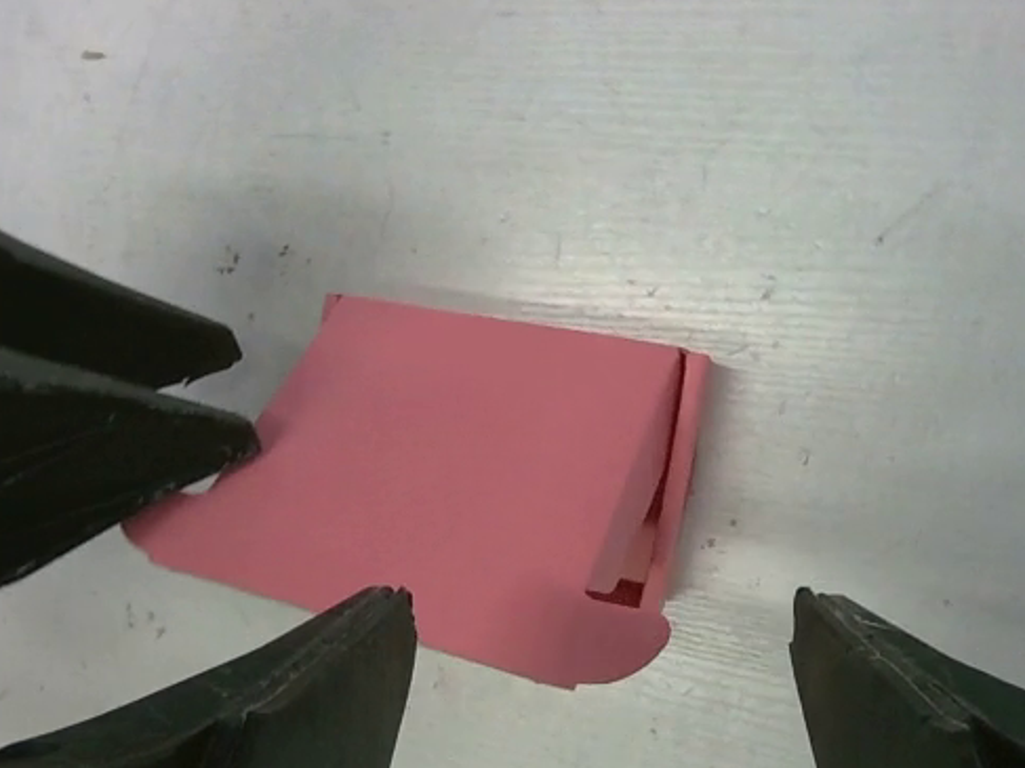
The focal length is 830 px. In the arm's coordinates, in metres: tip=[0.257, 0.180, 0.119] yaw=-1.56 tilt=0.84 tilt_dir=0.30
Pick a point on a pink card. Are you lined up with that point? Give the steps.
Pink card: at (493, 466)
Where the gripper would land if lowered straight down: (710, 494)
Gap right in the image ≈ -0.049 m
Gap up in the image ≈ 0.013 m
Image right, in the arm's axes = (cos(yaw), sin(yaw)) = (cos(-1.56), sin(-1.56)) = (0.011, -1.000)
Image up, in the arm's axes = (-sin(yaw), cos(yaw)) = (1.000, 0.011)
Move = gap right · image right + gap up · image up = -0.049 · (0.011, -1.000) + 0.013 · (1.000, 0.011) = (0.012, 0.049) m
Target = tip + move = (0.257, 0.180) + (0.012, 0.049) = (0.269, 0.229) m
Distance to move = √(0.012² + 0.049²) = 0.050 m
Lined up (within 0.02 m)? 0.050 ≥ 0.02, so no
